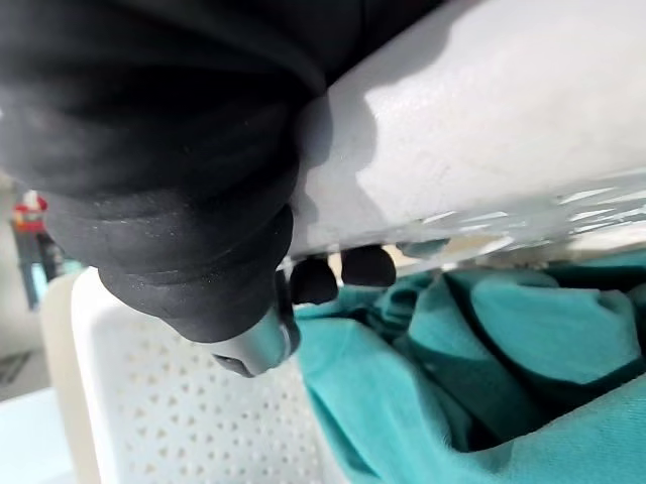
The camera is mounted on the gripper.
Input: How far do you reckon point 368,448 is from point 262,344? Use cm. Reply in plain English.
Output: approx 10.4 cm
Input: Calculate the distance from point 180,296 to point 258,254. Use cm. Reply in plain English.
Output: Looks like 1.8 cm.
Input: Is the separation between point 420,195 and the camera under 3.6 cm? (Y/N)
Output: N
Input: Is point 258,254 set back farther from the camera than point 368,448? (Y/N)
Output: N
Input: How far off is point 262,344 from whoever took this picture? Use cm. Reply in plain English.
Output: 8.3 cm.
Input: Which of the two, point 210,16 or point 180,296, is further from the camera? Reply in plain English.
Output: I think point 180,296.
